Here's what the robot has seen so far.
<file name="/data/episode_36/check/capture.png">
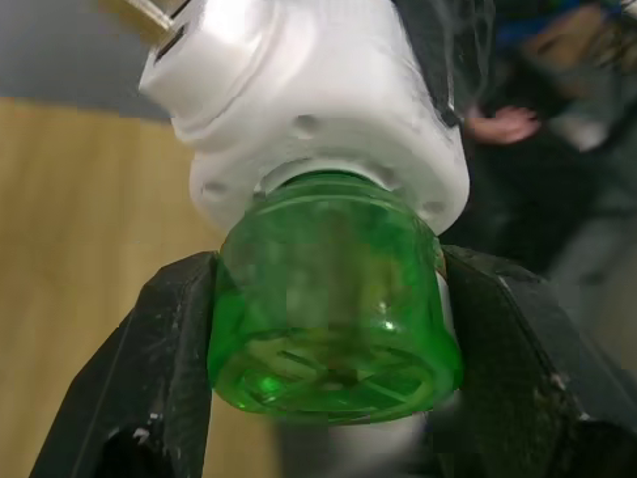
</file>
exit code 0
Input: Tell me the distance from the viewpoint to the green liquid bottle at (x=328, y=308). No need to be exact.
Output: Roughly 7 cm
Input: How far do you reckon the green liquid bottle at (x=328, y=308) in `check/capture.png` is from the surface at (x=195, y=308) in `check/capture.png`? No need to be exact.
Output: Roughly 2 cm
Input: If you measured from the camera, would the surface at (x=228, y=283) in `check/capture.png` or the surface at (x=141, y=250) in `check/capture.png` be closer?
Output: The surface at (x=228, y=283) in `check/capture.png`
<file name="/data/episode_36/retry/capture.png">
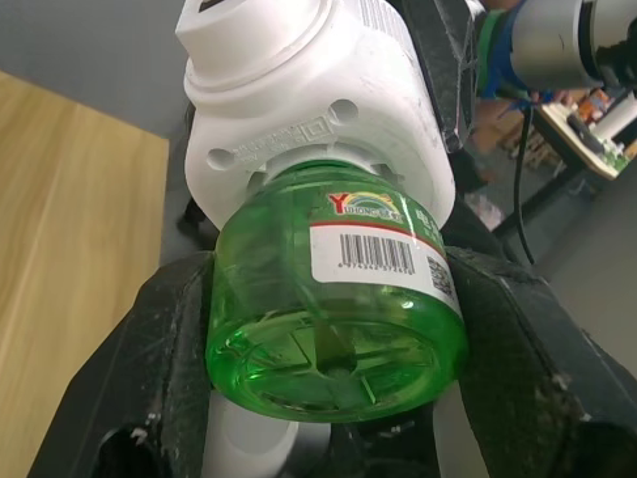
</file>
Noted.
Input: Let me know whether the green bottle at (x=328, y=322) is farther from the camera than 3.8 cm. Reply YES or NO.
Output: YES
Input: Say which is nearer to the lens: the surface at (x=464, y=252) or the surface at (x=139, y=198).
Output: The surface at (x=464, y=252)
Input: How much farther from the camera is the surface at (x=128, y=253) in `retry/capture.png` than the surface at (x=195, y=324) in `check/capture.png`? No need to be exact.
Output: 34 cm
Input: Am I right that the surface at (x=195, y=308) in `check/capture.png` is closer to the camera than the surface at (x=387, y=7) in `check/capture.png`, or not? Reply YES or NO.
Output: YES
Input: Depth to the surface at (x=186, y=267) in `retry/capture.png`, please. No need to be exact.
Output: Roughly 8 cm
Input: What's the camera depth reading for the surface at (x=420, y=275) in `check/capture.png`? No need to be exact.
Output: Roughly 8 cm
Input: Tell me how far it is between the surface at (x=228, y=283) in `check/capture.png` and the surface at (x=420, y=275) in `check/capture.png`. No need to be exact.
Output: Roughly 3 cm
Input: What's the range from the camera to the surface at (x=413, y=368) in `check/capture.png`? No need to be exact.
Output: Roughly 8 cm
